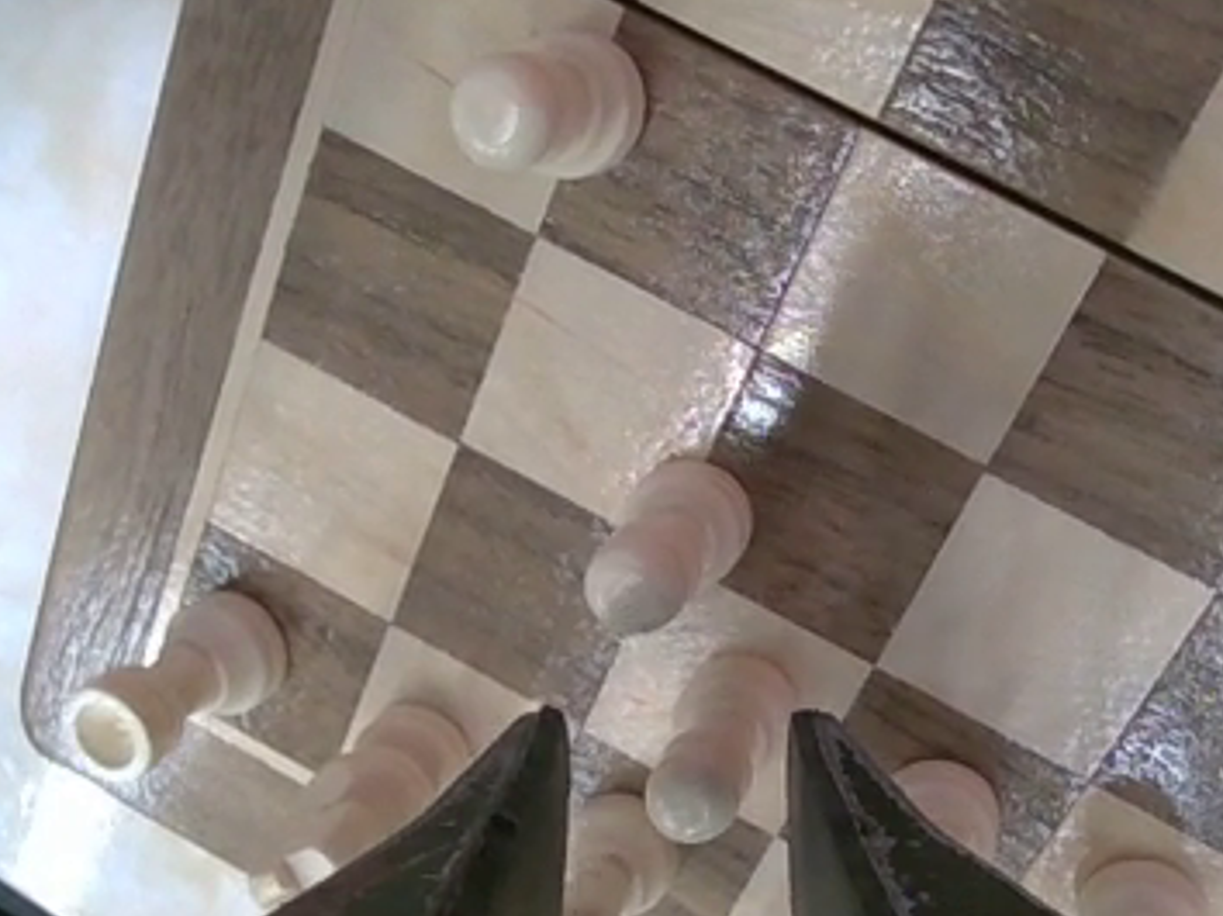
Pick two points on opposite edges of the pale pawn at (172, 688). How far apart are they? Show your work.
Physical span ≈ 3.2 cm
Edges: (77, 752), (272, 622)
Span in pixels = √((272 - 77)² + (752 - 622)²) = 234 px
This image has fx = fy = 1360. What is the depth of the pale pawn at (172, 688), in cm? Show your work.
Distance = focal length · physical span / span in pixels = 1360 · 3.2 / 234 = 18.6 cm
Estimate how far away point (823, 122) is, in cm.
15.2
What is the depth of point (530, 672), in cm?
18.7
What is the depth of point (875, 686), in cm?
17.4
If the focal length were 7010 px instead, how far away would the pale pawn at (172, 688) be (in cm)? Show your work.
Distance = focal length · physical span / span in pixels = 7010 · 3.2 / 234 = 95.9 cm
